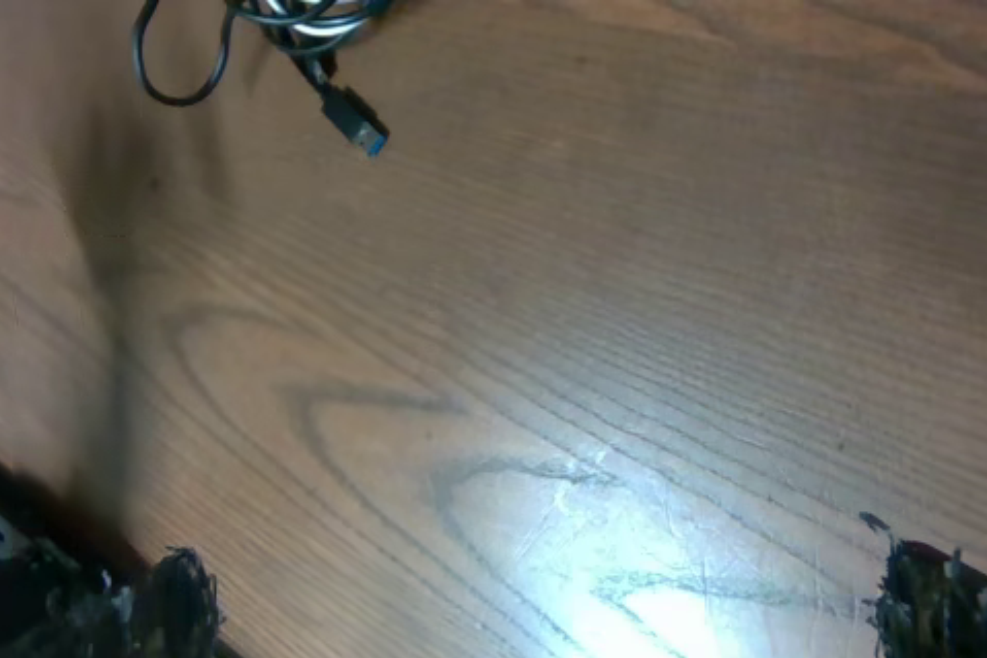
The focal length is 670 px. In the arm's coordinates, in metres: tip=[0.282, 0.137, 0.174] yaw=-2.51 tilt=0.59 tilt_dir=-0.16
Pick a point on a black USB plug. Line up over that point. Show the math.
Black USB plug: at (345, 110)
Going straight down, the gripper lands at: (736, 450)
Gap right in the image ≈ -0.187 m
Gap up in the image ≈ 0.158 m
Image right, in the arm's axes = (cos(yaw), sin(yaw)) = (cos(-2.51), sin(-2.51)) = (-0.807, -0.590)
Image up, in the arm's axes = (-sin(yaw), cos(yaw)) = (0.590, -0.807)
Move = gap right * image right + gap up * image up = -0.187 * (-0.807, -0.590) + 0.158 * (0.590, -0.807) = (0.244, -0.017) m
Target = tip + move = (0.282, 0.137) + (0.244, -0.017) = (0.526, 0.120) m
Length of the move = sqrt(0.244^2 + (-0.017)^2) = 0.245 m
Lined up already (within 0.02 m)? 0.245 >= 0.02, so no
